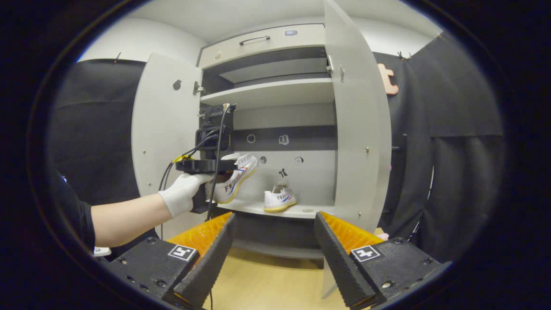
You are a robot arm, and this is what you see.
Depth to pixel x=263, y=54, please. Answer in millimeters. Estimated at 434 millimeters.
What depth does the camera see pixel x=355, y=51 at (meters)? That's 0.14 meters.
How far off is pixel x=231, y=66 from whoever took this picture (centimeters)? Depth: 51 centimeters.
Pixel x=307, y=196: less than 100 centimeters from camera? yes
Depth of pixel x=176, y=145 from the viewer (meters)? Around 0.41 meters.
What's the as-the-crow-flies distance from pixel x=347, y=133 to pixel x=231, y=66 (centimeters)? About 53 centimeters apart.
